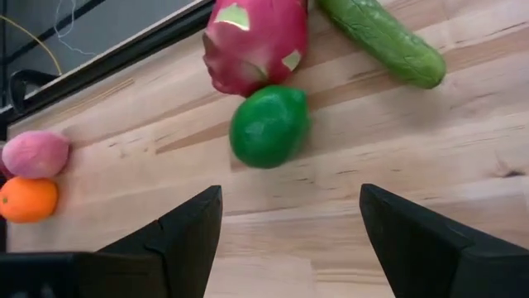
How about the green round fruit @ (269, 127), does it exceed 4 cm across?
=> Yes.
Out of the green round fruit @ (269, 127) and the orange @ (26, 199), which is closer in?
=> The green round fruit.
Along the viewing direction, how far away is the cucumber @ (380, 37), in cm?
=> 21.7 cm.
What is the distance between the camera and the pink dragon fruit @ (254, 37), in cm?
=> 21.8 cm.
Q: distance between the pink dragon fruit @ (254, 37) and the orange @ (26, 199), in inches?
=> 17.4 in.
